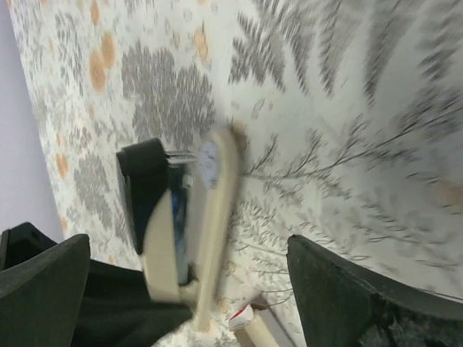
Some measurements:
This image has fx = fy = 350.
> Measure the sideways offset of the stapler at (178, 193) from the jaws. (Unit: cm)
left 0.7
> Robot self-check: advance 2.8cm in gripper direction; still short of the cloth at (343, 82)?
Yes
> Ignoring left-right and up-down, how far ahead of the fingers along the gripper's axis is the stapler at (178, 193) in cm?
6.3
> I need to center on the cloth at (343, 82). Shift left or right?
right
